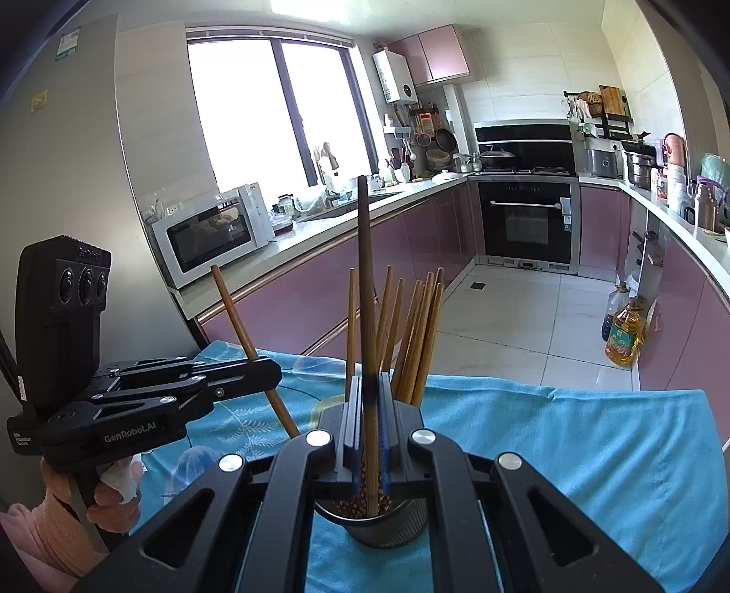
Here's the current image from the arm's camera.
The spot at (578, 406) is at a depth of 24.4 cm.
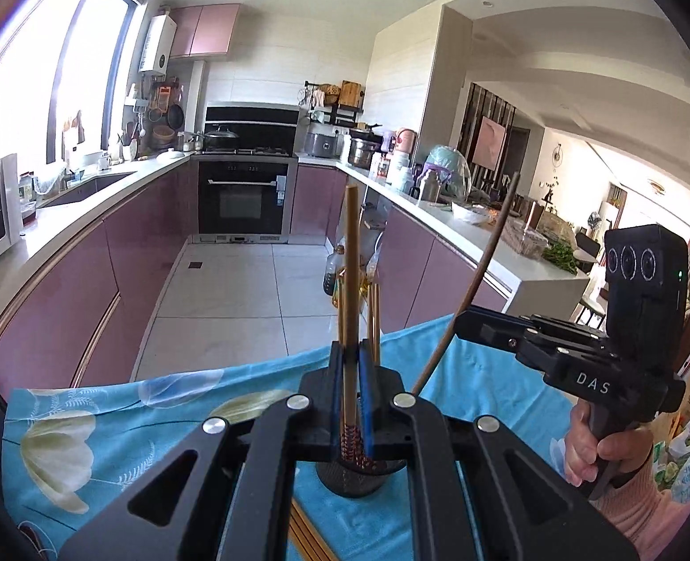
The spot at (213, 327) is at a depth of 139.2 cm.
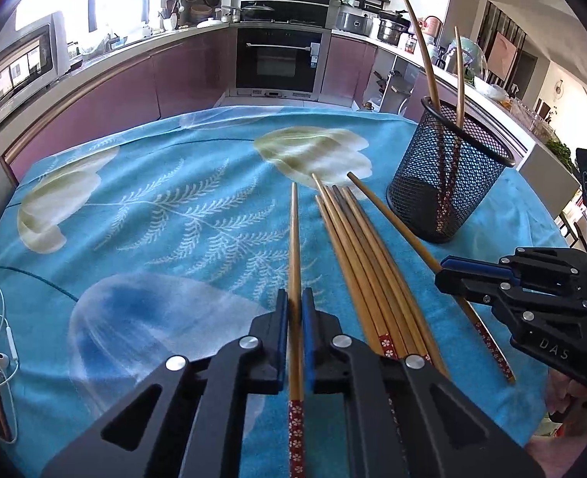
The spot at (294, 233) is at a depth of 15.7 cm.
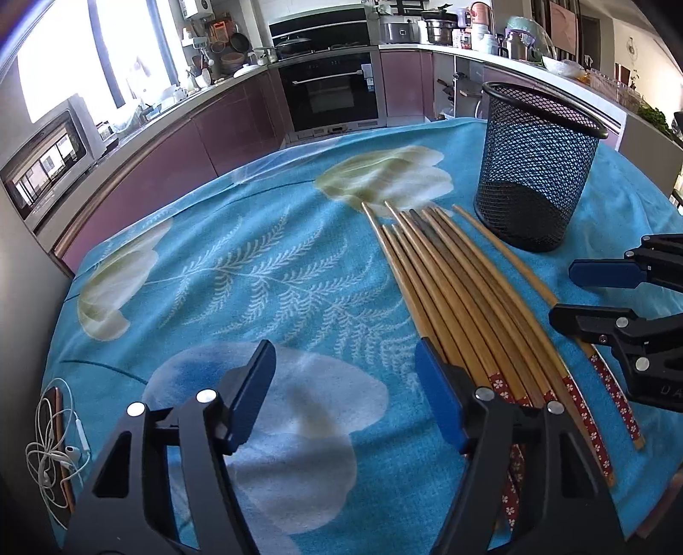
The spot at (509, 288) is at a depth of 13.2 cm.
